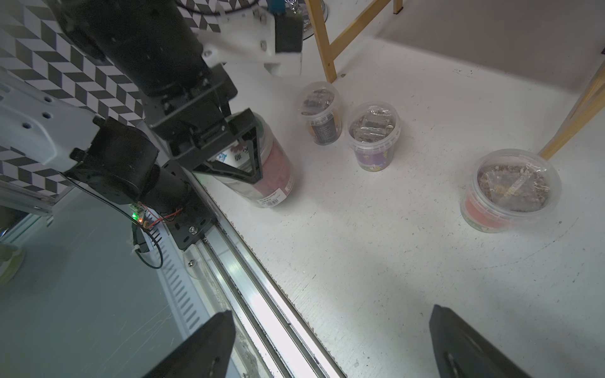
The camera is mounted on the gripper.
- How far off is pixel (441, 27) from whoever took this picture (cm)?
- 39.1 centimetres
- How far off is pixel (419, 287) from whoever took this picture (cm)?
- 23.4 centimetres
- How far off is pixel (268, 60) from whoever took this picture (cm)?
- 19.6 centimetres
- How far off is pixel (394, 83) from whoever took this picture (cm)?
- 36.3 centimetres
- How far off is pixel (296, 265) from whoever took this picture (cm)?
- 27.6 centimetres
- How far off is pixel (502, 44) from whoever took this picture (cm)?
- 34.1 centimetres
